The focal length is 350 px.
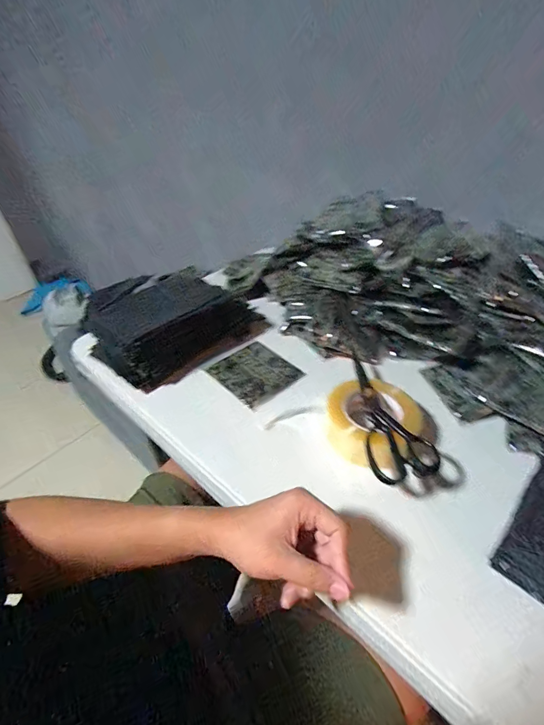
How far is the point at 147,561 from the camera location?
0.34 metres

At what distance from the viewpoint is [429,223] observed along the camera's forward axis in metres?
0.60

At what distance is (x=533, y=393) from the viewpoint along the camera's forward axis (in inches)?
18.04

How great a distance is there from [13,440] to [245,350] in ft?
5.85

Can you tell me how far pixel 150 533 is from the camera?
1.090ft

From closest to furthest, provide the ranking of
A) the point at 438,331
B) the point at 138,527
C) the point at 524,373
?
the point at 138,527 → the point at 524,373 → the point at 438,331

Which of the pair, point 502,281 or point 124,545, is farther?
point 502,281

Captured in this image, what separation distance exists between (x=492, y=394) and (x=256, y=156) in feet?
1.89

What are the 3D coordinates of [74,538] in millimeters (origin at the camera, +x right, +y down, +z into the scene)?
(-192, 171, 336)

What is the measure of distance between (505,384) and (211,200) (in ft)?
2.05

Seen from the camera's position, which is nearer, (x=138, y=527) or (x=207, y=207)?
(x=138, y=527)

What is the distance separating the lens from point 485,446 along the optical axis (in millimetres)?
477

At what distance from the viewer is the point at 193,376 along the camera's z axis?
0.58 metres

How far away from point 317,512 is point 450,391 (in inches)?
13.44

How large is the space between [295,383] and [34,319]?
214.7 centimetres

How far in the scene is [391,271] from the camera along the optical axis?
1.879 ft

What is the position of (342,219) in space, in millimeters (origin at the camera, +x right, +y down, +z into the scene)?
(139, -284, 685)

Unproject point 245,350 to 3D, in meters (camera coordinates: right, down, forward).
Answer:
(-0.049, -0.022, 0.631)

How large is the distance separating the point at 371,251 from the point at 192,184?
1.150 ft

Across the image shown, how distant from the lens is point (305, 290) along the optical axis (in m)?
0.66

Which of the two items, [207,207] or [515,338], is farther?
[207,207]

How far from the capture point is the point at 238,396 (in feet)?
1.78

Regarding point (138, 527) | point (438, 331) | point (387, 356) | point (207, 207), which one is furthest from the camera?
point (207, 207)
